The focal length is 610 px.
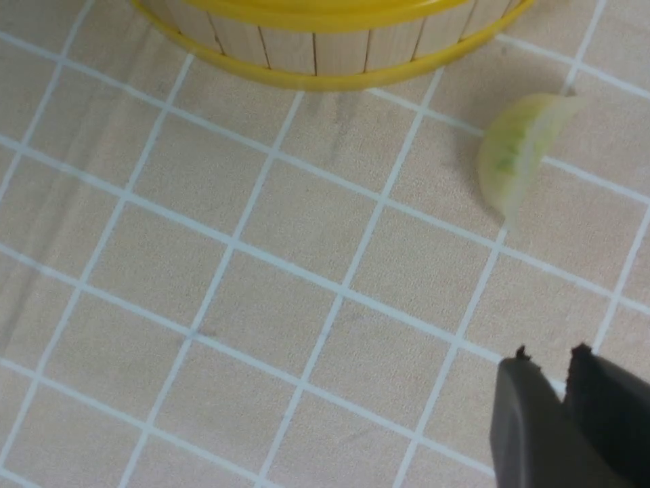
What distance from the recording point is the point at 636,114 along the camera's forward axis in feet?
0.826

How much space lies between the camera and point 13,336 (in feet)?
0.815

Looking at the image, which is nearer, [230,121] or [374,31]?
[374,31]

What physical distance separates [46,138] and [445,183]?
0.550 feet

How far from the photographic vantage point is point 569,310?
0.243 metres

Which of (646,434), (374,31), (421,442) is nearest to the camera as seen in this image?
(646,434)

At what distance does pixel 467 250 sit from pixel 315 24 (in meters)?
0.106

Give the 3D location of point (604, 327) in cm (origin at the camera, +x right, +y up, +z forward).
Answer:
(10.8, -3.3, 24.2)

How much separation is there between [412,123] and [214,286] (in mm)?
105

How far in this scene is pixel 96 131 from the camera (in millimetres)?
258

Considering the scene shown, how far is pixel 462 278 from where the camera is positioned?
246 millimetres

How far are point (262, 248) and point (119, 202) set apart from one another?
0.063 metres

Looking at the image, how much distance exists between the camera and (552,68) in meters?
0.255

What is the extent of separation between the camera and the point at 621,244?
0.246 m

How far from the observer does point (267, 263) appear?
249mm

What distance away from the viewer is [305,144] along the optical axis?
0.255 m

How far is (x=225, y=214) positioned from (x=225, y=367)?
62 millimetres

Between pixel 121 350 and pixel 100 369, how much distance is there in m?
0.011

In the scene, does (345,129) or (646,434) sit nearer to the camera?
(646,434)

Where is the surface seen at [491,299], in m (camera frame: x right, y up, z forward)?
(0.066, -0.022, 0.244)

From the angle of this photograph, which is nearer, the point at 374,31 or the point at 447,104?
the point at 374,31

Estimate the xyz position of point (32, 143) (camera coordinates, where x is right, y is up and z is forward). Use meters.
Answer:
(-0.124, 0.042, 0.258)

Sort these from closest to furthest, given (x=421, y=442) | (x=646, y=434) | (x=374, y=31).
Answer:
(x=646, y=434) < (x=374, y=31) < (x=421, y=442)
